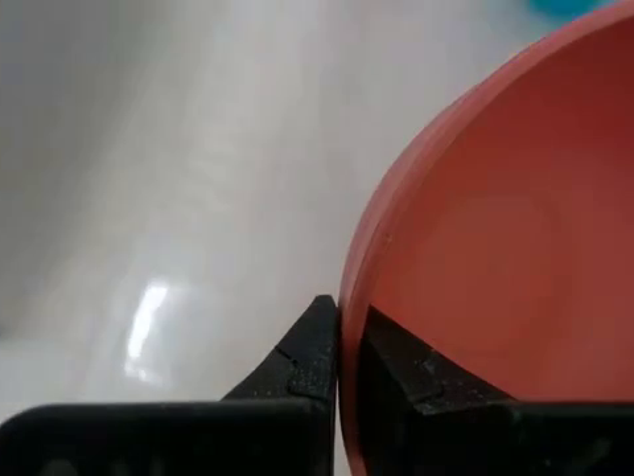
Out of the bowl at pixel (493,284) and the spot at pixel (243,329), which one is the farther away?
It would be the spot at pixel (243,329).
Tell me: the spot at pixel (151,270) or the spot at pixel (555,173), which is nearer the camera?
That's the spot at pixel (555,173).
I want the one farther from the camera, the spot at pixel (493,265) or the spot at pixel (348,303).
That would be the spot at pixel (493,265).
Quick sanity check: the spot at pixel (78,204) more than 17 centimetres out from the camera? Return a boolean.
true
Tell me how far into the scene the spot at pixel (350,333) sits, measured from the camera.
8.7 centimetres, roughly.
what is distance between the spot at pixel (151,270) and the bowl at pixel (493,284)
About 25.9 centimetres.
